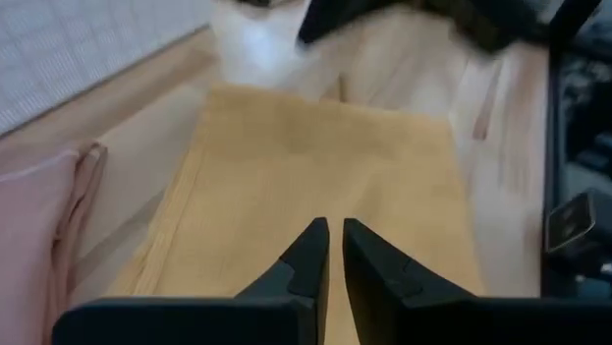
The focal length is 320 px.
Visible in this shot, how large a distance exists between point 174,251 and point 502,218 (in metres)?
0.275

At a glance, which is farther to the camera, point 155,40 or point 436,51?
point 436,51

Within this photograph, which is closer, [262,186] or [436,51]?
[262,186]

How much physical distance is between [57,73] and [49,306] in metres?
0.222

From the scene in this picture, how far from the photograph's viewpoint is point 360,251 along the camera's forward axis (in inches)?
3.15

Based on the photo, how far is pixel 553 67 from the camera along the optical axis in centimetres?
49.3

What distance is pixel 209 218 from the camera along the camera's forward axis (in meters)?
0.249

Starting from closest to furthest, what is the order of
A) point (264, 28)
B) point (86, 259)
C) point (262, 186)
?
point (86, 259)
point (262, 186)
point (264, 28)

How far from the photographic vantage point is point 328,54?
0.446 m

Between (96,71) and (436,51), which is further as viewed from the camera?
(436,51)

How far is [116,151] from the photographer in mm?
288

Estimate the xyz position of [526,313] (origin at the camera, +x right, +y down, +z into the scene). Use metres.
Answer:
(0.024, 0.015, 0.034)

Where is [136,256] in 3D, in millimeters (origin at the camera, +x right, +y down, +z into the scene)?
(-120, 59, 223)

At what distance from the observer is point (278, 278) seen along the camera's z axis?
6.5cm

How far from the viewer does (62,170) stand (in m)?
0.235

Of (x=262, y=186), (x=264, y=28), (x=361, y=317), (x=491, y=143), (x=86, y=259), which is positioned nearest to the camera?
(x=361, y=317)

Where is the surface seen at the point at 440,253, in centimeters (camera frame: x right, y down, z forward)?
(10.7, 6.4, 25.0)

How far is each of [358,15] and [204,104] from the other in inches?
8.02

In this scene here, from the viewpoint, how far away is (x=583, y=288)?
224mm

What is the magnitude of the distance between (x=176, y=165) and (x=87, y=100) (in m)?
0.139

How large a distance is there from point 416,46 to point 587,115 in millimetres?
344

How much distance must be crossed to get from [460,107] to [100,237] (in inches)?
15.67

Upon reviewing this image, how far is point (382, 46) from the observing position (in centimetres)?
47.9
